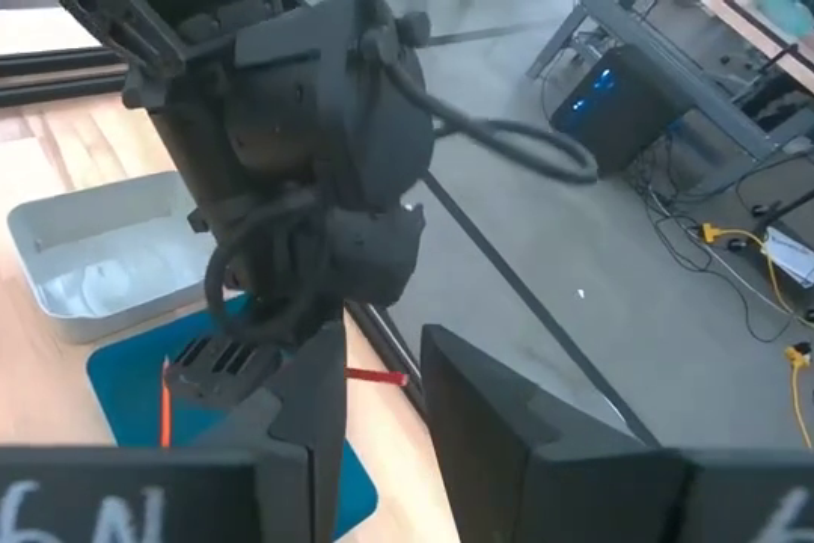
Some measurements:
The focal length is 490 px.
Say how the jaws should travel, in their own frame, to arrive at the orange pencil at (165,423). left by 18.3 cm / down by 25.5 cm / forward by 29.9 cm
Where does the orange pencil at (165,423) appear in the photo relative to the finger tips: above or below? below
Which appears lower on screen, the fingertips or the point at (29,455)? the point at (29,455)
